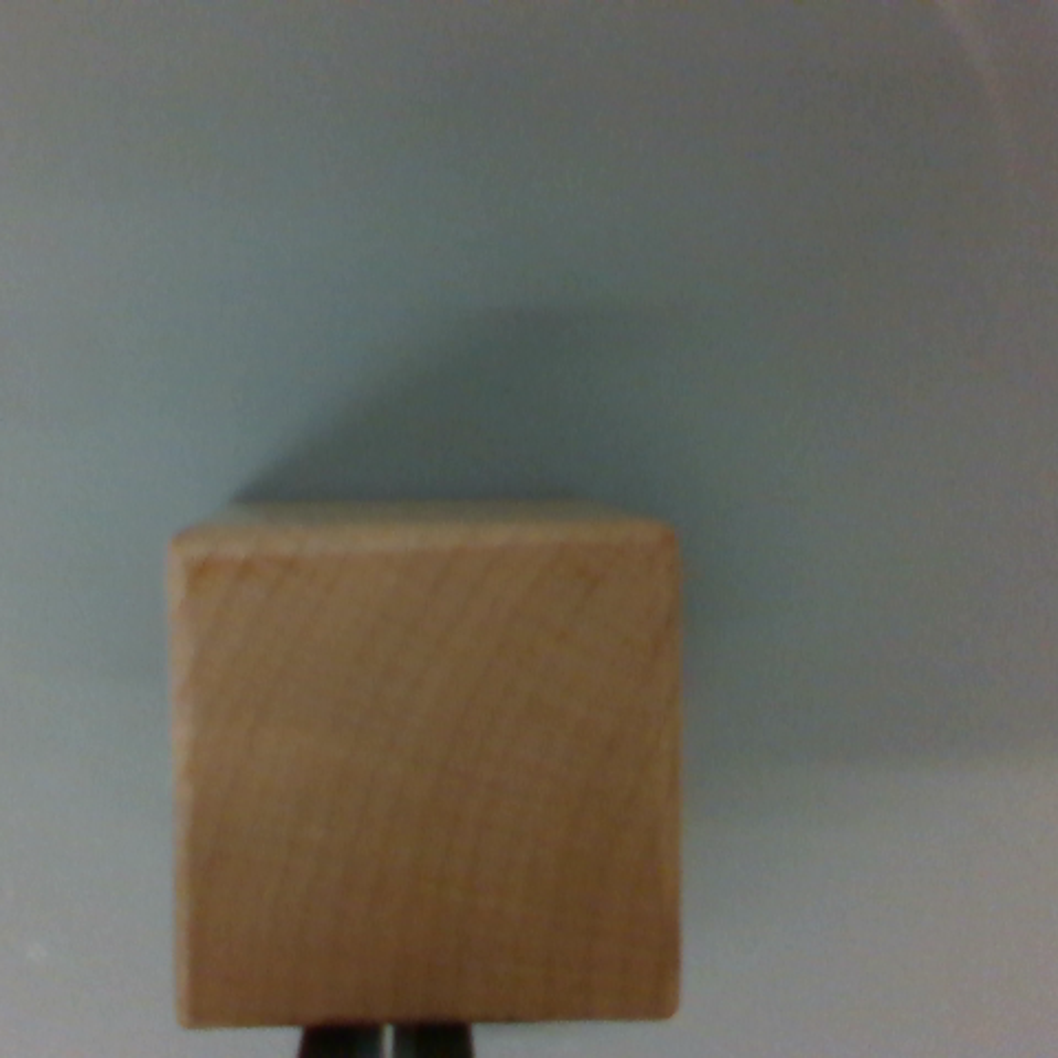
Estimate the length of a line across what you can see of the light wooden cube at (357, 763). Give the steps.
True size ≈ 4.2 cm
Opposite edges: (175, 767), (678, 757)
Size in the image = √((678 - 175)² + (767 - 757)²) = 503 px
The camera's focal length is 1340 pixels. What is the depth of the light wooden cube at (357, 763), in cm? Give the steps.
Distance from the camera = focal length × true size / size in the image = 1340 × 4.2 / 503 = 11.2 cm
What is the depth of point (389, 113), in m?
0.15
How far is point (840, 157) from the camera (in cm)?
15.2
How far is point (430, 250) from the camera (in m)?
0.15
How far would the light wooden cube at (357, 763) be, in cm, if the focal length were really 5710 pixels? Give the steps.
Distance from the camera = focal length × true size / size in the image = 5710 × 4.2 / 503 = 47.7 cm
